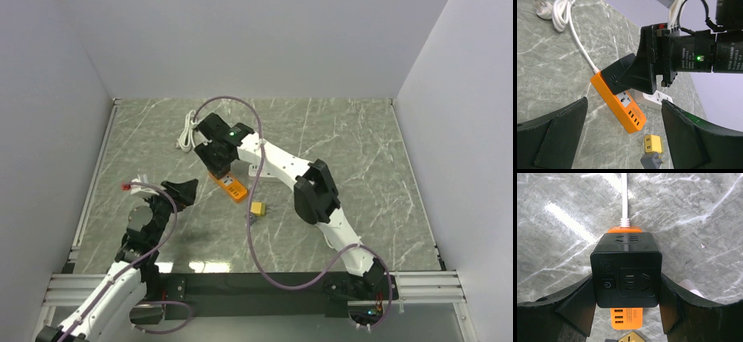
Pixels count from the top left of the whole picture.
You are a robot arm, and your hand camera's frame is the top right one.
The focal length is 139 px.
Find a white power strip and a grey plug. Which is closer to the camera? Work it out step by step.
White power strip: at (658, 99), depth ≈ 41.8 cm
Grey plug: at (653, 162), depth ≈ 29.0 cm
Compare the depths: 29.0 < 41.8
Closer: grey plug
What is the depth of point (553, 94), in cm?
23.9
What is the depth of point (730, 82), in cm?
75.2
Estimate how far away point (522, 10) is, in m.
0.266
